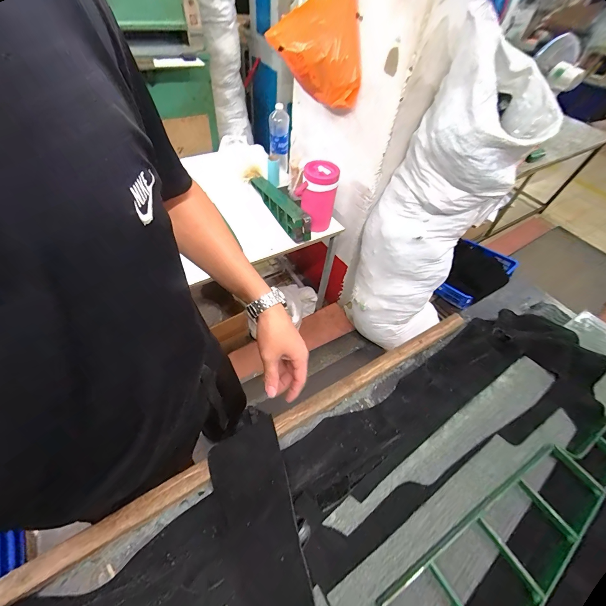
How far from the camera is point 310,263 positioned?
6.027 ft

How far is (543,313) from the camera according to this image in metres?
0.63

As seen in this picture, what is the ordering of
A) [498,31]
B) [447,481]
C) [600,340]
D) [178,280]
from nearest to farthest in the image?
1. [178,280]
2. [447,481]
3. [600,340]
4. [498,31]

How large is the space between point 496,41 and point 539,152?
1244 mm

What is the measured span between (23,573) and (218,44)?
289.9 centimetres

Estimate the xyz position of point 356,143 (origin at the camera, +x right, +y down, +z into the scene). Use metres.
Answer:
(0.229, -0.690, 1.246)

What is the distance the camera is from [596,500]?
39.6 centimetres

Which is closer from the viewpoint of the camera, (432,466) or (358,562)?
(358,562)

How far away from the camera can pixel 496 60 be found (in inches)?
32.47

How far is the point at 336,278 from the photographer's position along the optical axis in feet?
5.74

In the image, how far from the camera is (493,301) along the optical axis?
672mm

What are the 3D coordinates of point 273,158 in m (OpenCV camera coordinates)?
(-0.148, -0.702, 1.392)

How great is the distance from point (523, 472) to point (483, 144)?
2.826 ft

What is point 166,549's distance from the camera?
1.218ft

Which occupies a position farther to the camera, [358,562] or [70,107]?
[358,562]

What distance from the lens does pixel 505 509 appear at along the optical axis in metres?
0.40

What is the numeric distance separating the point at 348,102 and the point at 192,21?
1.51 m

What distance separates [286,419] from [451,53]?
1.20 metres

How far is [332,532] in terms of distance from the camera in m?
0.38

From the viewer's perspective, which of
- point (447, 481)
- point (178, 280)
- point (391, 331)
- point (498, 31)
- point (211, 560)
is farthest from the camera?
point (391, 331)

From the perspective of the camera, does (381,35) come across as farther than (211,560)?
Yes

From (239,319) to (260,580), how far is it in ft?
4.17

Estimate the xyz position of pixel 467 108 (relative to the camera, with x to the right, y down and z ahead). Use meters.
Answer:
(0.484, -0.575, 0.849)
